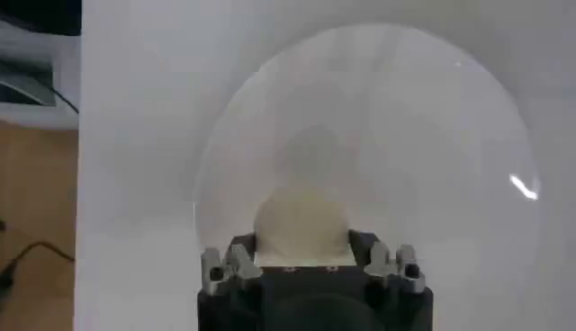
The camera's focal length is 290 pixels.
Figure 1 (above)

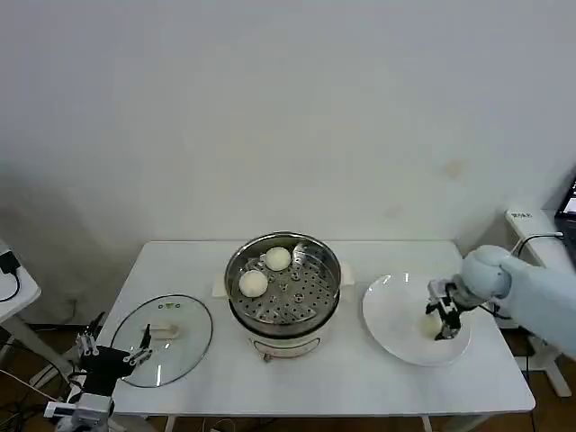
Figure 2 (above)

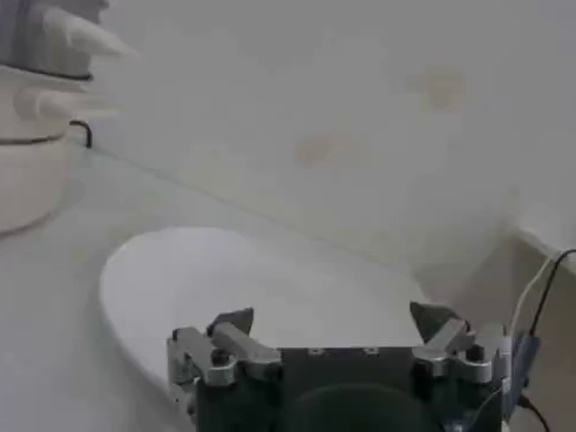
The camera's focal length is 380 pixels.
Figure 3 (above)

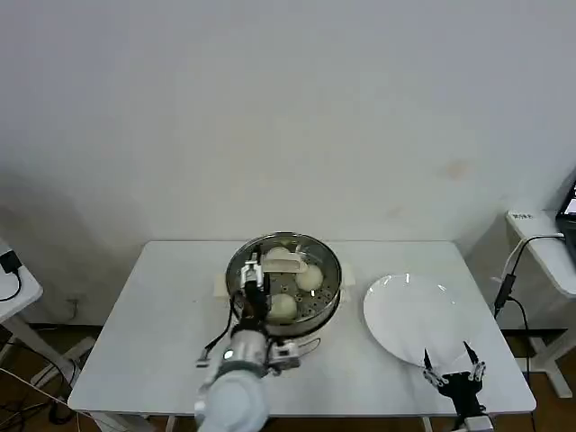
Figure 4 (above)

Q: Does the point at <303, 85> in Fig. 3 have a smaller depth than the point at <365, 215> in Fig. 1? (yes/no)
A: no
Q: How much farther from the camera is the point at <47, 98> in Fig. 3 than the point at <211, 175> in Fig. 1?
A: 7.6 cm
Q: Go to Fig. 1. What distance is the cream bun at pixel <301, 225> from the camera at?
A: 19.6 cm
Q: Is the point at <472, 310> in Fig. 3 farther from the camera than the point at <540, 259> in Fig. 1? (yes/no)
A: yes
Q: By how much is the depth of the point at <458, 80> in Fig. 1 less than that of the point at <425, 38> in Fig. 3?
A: 34.3 cm
